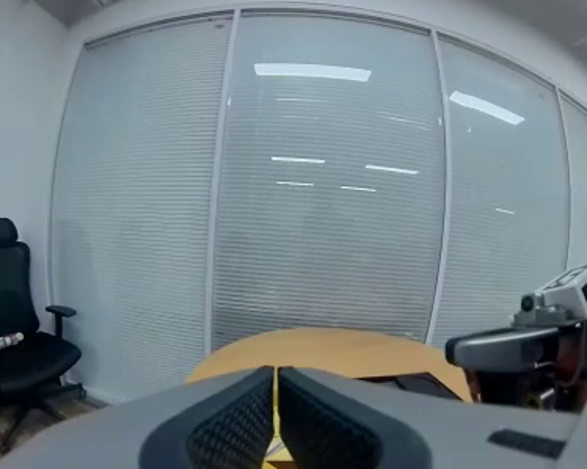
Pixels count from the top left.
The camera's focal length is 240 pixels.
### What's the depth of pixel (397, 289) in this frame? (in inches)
The depth is 41.8 in.

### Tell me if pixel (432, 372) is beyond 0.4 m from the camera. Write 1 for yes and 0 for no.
1

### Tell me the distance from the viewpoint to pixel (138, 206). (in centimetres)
Close to 103.2 cm.

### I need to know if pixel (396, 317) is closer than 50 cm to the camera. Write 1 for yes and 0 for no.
0

